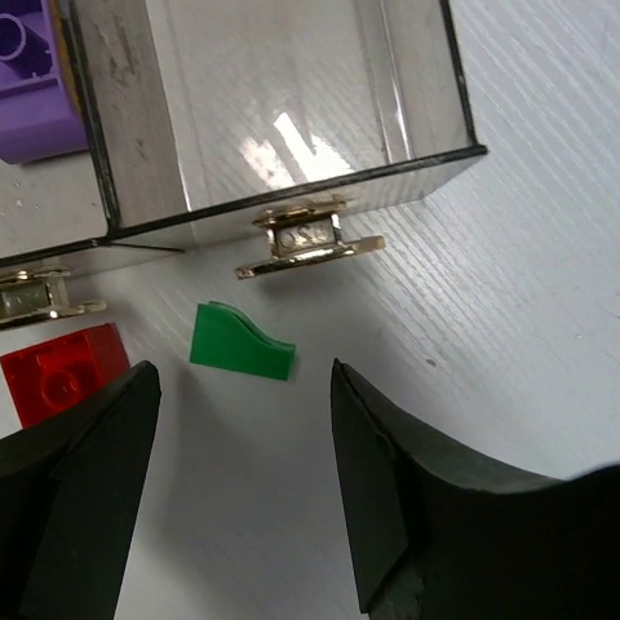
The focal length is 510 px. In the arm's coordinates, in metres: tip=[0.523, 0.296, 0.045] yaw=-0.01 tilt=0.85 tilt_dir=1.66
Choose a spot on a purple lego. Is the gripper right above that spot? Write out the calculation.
Purple lego: pixel (13, 58)
Going straight down, the gripper lands at: (248, 369)
Error right in the image ≈ -0.069 m
Error up in the image ≈ 0.092 m
Image right, in the arm's axes = (cos(yaw), sin(yaw)) = (cos(-0.01), sin(-0.01)) = (1.000, -0.010)
Image up, in the arm's axes = (-sin(yaw), cos(yaw)) = (0.010, 1.000)
Move = error right × image right + error up × image up = -0.069 × (1.000, -0.010) + 0.092 × (0.010, 1.000) = (-0.068, 0.093) m
New position = tip + move = (0.523, 0.296) + (-0.068, 0.093) = (0.455, 0.389) m
Length of the move = √((-0.068)² + 0.093²) = 0.115 m
Lined up (within 0.02 m)? 0.115 ≥ 0.02, so no
